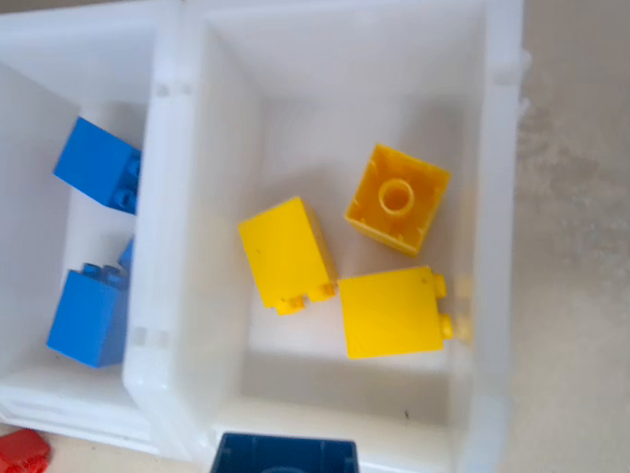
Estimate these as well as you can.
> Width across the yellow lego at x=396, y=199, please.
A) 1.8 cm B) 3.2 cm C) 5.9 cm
B
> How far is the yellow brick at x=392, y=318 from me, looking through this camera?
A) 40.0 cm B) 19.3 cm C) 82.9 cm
B
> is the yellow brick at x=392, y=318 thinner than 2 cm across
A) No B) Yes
A
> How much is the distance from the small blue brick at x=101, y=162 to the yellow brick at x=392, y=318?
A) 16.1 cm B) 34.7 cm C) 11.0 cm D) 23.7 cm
A
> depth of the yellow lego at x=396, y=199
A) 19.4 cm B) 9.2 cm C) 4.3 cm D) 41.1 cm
A
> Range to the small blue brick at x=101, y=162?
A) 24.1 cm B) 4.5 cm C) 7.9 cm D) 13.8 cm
A
